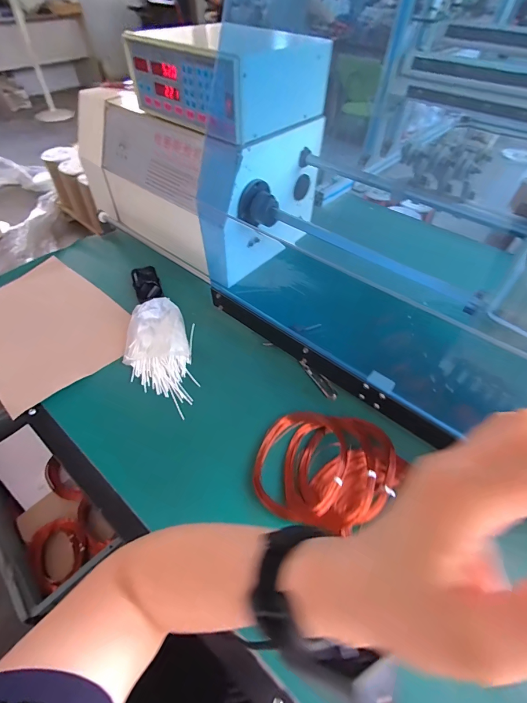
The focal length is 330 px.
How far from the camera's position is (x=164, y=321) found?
61.9 cm

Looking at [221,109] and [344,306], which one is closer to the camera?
[221,109]

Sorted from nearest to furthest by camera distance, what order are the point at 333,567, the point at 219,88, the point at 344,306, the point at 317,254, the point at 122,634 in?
the point at 333,567, the point at 122,634, the point at 219,88, the point at 344,306, the point at 317,254

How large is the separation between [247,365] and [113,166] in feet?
1.973

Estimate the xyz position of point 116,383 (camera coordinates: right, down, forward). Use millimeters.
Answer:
(-247, 54, 551)

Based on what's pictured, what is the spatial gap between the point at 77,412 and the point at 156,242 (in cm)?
46.1

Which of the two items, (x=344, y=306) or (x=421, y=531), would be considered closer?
(x=421, y=531)

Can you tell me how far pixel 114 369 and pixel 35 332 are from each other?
38.0cm

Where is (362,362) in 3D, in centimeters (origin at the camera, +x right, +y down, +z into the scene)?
(17.5, 1.9, 57.9)

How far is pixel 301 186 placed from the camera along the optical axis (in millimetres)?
742

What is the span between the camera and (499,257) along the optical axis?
716 millimetres

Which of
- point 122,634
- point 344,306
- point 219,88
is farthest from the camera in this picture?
point 344,306

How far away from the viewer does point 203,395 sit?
0.551 meters

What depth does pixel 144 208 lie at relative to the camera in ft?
2.540

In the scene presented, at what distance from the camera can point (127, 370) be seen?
0.570 metres

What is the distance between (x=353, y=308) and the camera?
2.271 ft

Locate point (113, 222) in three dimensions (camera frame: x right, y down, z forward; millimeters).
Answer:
(-379, -326, 832)

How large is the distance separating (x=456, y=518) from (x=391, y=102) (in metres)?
1.216

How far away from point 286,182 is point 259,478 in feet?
1.913

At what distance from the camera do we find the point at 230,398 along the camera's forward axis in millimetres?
548

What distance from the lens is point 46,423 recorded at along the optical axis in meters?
0.507

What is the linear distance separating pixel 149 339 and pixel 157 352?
0.112 feet

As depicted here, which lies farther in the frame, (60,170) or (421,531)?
(60,170)
